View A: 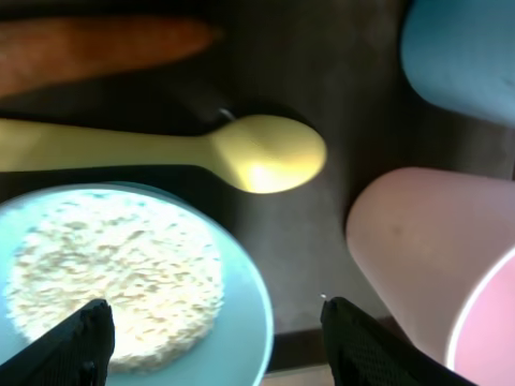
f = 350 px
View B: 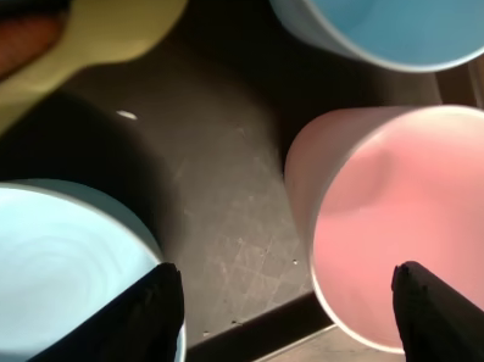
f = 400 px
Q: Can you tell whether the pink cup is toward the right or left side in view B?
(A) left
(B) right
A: (B)
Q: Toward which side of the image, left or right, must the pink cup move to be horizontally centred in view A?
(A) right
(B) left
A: (B)
